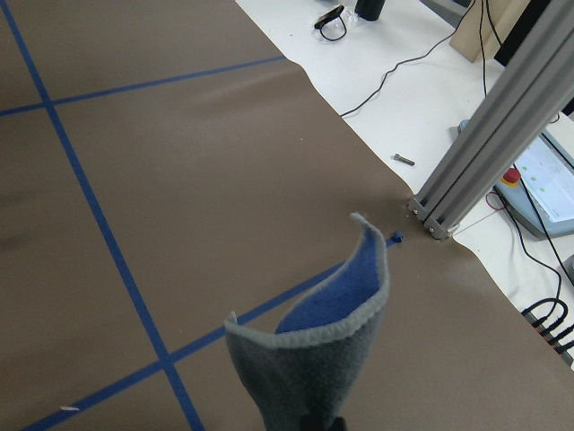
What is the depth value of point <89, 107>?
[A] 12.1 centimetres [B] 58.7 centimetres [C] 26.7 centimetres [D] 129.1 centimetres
B
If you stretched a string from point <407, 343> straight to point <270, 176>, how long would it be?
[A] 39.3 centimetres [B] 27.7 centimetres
B
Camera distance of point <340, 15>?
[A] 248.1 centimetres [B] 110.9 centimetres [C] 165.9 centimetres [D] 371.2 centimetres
B
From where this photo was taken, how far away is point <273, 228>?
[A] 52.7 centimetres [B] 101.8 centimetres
A
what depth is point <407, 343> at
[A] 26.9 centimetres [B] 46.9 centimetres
B
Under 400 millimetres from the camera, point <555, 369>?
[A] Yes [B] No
B
